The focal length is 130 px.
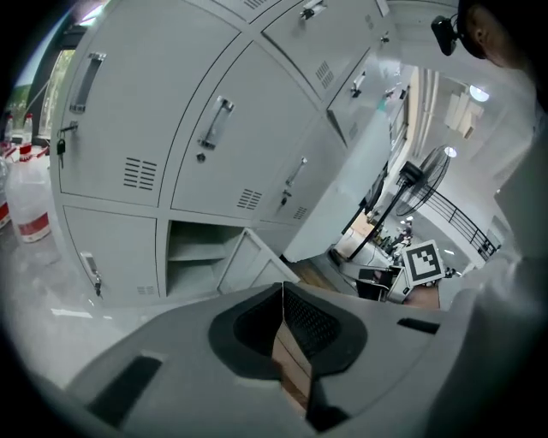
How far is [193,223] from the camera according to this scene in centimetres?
58.3

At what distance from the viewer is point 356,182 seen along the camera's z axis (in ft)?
2.148

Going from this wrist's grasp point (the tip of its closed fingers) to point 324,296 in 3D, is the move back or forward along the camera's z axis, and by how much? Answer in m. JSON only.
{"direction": "back", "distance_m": 0.030}

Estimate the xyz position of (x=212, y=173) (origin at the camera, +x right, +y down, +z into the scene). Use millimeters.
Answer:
(-153, -110, 274)

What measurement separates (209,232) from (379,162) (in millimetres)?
1147

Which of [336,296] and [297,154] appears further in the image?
[297,154]

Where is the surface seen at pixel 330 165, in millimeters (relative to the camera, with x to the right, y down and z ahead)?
(225, -236, 515)

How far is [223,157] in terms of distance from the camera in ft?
0.879

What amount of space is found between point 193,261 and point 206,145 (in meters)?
0.638

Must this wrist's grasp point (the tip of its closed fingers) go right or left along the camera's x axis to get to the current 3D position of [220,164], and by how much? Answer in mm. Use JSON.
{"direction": "left", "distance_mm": 143}

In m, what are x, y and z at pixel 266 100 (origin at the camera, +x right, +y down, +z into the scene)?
(-0.027, -0.273, 0.233)

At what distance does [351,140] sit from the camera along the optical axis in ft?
1.609

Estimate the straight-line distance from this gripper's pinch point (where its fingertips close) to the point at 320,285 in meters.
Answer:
0.870

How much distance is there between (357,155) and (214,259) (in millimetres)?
912

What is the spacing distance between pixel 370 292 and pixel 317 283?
686 mm

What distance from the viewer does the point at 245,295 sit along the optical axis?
8.4 cm

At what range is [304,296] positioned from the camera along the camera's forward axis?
0.081m

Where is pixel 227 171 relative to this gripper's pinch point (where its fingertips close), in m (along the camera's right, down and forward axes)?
(-0.132, -0.172, 0.183)

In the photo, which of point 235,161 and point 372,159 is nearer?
point 235,161

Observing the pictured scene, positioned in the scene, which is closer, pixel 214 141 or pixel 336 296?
pixel 336 296

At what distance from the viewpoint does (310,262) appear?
3.301 ft

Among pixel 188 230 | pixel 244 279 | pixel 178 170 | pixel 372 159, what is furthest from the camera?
pixel 372 159

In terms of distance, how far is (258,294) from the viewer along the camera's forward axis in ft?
0.280

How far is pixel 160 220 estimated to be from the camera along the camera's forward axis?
25.3 cm

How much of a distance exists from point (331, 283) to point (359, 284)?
31.84 inches

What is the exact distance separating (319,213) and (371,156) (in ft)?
1.472

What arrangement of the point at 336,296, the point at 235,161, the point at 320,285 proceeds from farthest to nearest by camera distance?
the point at 320,285, the point at 235,161, the point at 336,296
